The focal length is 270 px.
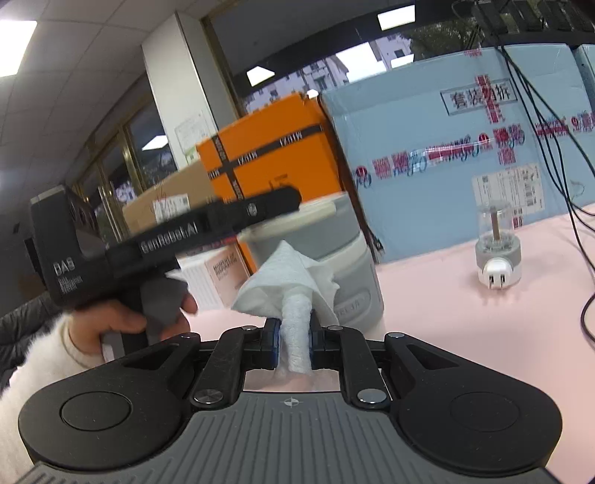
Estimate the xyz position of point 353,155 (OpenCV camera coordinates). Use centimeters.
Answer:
(9.8, -14.3, 40.4)

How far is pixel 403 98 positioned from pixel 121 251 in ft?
1.343

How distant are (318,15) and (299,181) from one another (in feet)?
11.477

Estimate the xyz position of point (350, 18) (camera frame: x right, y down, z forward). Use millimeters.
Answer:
(837, -3150, 2761)

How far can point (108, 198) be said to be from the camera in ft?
11.420

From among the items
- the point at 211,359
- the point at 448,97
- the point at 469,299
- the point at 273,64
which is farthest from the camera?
the point at 273,64

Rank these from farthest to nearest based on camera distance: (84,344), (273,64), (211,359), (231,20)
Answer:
(273,64)
(231,20)
(84,344)
(211,359)

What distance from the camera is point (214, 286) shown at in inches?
20.45

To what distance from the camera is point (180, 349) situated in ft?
0.256

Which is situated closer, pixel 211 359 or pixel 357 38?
pixel 211 359

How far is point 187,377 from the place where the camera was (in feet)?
0.240

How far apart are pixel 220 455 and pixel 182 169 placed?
642 mm

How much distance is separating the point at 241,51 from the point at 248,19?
709 millimetres

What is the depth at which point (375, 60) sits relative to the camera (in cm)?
302.4

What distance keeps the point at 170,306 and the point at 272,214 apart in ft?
0.340

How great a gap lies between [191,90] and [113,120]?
188.0 centimetres

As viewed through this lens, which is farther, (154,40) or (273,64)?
(273,64)

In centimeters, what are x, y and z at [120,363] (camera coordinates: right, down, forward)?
(-4.7, 3.2, 6.2)

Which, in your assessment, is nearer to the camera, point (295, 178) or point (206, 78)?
point (295, 178)

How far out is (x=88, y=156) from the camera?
3.310m

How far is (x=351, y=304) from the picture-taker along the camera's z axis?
182mm

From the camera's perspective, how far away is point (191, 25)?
181.1 cm

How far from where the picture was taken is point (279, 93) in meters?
3.417
